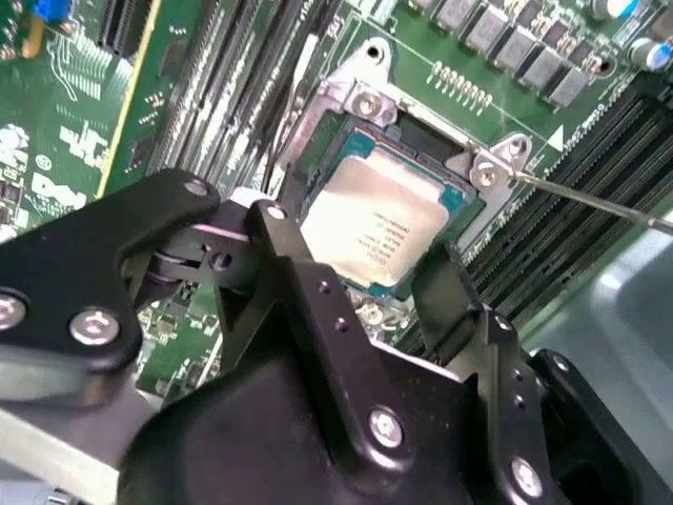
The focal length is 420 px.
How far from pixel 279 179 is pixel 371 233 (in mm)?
37

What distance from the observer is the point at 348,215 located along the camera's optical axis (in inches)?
5.67

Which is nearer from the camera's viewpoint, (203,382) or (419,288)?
(419,288)

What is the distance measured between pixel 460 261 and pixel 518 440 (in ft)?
0.243

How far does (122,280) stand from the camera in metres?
0.070

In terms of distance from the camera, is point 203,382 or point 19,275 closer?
point 19,275

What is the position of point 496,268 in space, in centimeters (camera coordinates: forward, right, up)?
(16.1, 6.3, -0.7)

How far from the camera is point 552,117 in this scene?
132mm

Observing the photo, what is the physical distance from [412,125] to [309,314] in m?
0.083

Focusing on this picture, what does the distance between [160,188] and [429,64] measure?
0.086 meters

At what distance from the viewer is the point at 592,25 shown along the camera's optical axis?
0.385ft

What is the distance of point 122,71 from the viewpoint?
129mm

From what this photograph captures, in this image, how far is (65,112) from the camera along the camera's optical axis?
0.136 metres

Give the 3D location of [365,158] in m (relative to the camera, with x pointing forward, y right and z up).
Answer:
(0.135, 0.010, 0.030)

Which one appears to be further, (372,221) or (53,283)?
(372,221)

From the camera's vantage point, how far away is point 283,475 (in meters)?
0.056

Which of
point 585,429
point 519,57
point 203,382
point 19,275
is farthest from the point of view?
point 203,382

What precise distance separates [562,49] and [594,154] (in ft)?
0.116

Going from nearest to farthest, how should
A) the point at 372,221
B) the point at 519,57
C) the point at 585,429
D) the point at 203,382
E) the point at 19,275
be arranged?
the point at 19,275 < the point at 585,429 < the point at 519,57 < the point at 372,221 < the point at 203,382

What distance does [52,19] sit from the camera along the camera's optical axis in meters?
0.121

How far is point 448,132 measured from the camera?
132 mm

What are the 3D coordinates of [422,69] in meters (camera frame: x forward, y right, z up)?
(0.125, 0.026, 0.055)

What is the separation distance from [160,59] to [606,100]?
13.1cm
